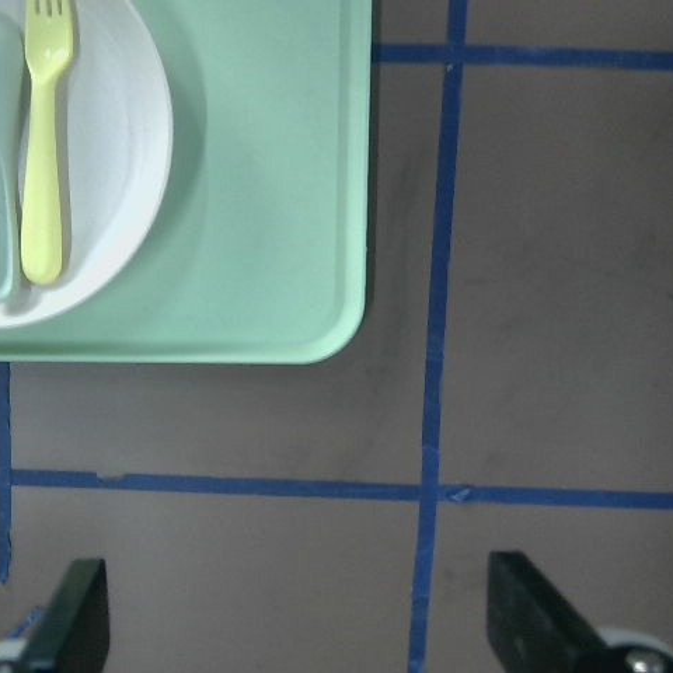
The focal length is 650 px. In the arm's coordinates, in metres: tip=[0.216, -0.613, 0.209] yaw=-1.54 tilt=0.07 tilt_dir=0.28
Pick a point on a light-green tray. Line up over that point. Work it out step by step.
Light-green tray: at (247, 272)
Spot straight below the gripper: (276, 426)
Offset right in the picture ≈ -0.013 m
Offset up in the picture ≈ 0.087 m
Picture right, in the arm's axes = (cos(yaw), sin(yaw)) = (cos(-1.54), sin(-1.54)) = (0.031, -1.000)
Picture up, in the arm's axes = (-sin(yaw), cos(yaw)) = (1.000, 0.031)
Move = offset right × picture right + offset up × picture up = -0.013 × (0.031, -1.000) + 0.087 × (1.000, 0.031) = (0.087, 0.016) m
Goal = tip + move = (0.216, -0.613) + (0.087, 0.016) = (0.303, -0.597) m
Length of the move = √(0.087² + 0.016²) = 0.088 m
Already lined up (within 0.02 m)? 0.088 ≥ 0.02, so no
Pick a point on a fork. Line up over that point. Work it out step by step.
Fork: at (56, 38)
Spot straight below the gripper: (276, 426)
Offset right in the picture ≈ -0.110 m
Offset up in the picture ≈ 0.209 m
Picture right, in the arm's axes = (cos(yaw), sin(yaw)) = (cos(-1.54), sin(-1.54)) = (0.031, -1.000)
Picture up, in the arm's axes = (-sin(yaw), cos(yaw)) = (1.000, 0.031)
Move = offset right × picture right + offset up × picture up = -0.110 × (0.031, -1.000) + 0.209 × (1.000, 0.031) = (0.206, 0.116) m
Goal = tip + move = (0.216, -0.613) + (0.206, 0.116) = (0.422, -0.497) m
Length of the move = √(0.206² + 0.116²) = 0.236 m
Already lined up (within 0.02 m)? 0.236 ≥ 0.02, so no
